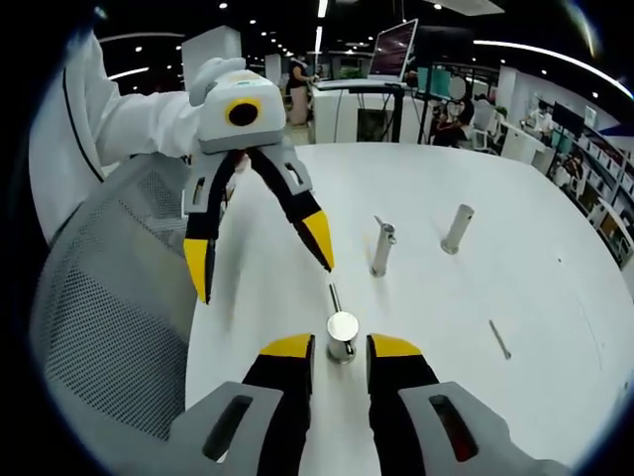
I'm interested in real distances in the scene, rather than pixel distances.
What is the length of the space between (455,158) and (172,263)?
682mm

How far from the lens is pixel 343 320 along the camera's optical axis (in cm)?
12.2

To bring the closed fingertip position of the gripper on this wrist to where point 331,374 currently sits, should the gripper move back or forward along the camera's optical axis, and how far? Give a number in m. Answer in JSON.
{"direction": "forward", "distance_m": 0.027}

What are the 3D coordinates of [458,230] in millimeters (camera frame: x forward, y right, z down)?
(219, 154, -15)

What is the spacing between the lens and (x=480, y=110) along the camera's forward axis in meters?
1.575

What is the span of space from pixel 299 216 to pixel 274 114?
3.42 inches

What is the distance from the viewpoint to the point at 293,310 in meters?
0.197

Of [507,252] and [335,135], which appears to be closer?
[507,252]

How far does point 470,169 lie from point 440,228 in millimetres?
318

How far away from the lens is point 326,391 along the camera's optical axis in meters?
0.142

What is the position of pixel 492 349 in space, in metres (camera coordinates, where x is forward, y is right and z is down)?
(0.147, 0.168, 0.110)

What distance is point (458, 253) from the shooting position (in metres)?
0.242

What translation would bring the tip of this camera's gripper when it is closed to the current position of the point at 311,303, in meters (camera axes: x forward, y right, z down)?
(0.077, -0.022, -0.002)

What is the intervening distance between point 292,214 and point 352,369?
0.139 metres

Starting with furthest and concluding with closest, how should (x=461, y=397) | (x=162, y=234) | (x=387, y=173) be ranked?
(x=387, y=173) → (x=162, y=234) → (x=461, y=397)

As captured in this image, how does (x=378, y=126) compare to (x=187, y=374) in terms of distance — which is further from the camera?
(x=378, y=126)

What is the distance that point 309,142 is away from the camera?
270.3 cm

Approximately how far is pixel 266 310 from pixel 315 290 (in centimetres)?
5.4

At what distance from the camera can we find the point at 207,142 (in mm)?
136

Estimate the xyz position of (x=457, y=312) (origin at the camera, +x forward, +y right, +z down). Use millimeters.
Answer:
(184, 134, 73)

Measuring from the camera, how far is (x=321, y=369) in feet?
0.511

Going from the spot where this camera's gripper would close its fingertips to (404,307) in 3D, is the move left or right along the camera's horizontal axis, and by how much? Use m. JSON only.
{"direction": "right", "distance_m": 0.071}

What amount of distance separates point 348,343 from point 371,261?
0.133 meters

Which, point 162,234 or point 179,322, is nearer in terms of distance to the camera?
point 179,322

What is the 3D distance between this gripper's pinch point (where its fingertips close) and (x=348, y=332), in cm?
1.5

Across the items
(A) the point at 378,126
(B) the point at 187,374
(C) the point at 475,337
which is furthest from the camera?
(A) the point at 378,126

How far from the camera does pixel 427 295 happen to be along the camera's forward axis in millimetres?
203
